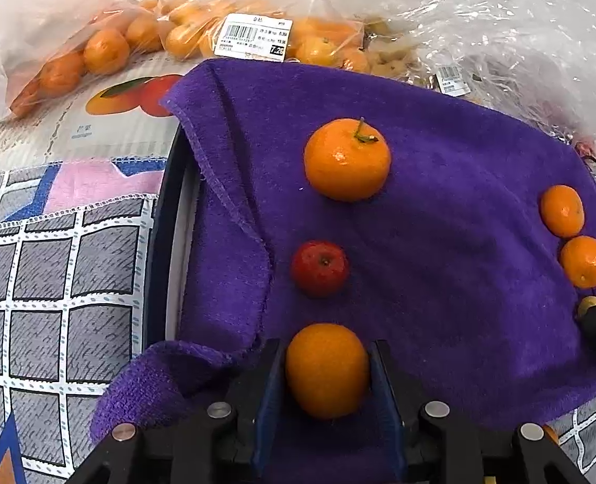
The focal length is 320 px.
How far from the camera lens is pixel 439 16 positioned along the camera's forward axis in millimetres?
192

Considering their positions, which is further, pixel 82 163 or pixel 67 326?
pixel 82 163

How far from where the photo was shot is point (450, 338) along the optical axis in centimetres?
14.2

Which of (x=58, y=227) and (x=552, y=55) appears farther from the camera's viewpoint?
(x=552, y=55)

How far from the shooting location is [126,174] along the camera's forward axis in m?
0.16

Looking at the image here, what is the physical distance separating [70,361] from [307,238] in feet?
0.42

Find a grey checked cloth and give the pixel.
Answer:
(19, 296)

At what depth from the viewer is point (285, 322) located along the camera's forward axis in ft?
0.44

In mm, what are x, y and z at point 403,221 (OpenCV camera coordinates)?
(57, -12, 170)

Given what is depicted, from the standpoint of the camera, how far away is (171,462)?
6.1 centimetres

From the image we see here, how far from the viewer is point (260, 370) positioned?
0.310 feet

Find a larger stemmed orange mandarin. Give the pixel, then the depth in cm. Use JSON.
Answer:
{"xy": [346, 159], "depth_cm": 14.2}

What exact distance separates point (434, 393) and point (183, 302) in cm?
12.0

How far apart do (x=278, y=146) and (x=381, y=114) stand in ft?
0.23

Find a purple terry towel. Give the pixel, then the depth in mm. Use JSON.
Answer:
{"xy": [463, 270], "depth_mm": 162}

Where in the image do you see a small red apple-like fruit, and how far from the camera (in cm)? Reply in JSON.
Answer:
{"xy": [320, 268], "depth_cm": 13.0}

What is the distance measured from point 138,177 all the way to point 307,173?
9.2 centimetres

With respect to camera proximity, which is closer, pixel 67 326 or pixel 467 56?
pixel 67 326

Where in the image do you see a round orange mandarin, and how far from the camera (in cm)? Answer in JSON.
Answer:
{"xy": [327, 369], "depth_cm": 10.0}

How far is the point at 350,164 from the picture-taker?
0.14 m

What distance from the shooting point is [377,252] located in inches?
6.19

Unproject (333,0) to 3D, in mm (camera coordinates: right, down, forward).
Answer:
(23, -191, 200)
